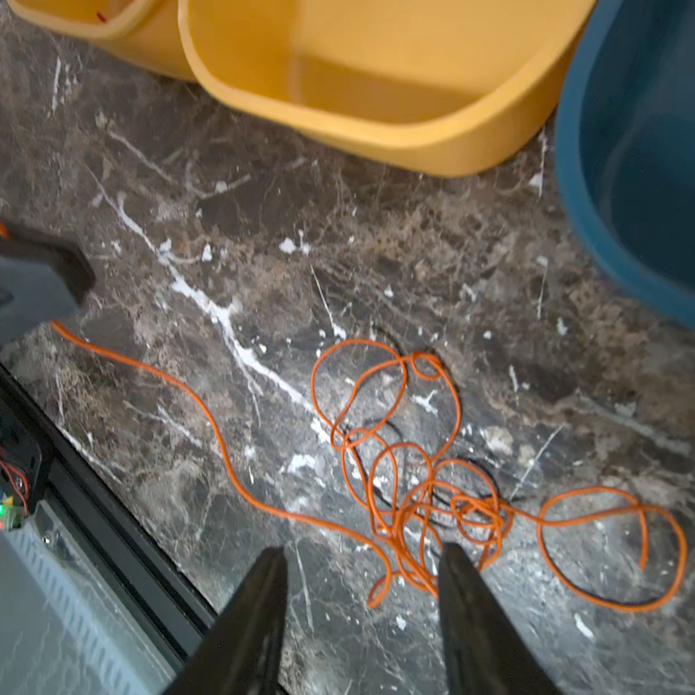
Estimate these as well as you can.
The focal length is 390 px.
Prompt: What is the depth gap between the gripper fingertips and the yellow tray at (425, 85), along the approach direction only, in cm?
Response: Roughly 14.9 cm ahead of the tips.

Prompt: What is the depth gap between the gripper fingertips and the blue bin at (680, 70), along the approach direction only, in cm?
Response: Roughly 10.1 cm ahead of the tips.

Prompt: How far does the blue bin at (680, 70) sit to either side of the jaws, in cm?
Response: 11.5 cm to the right, approximately.

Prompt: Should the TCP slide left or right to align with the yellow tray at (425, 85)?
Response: Looks like right.

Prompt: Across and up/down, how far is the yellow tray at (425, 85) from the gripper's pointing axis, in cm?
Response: Move 3.2 cm to the right and 10.7 cm up.

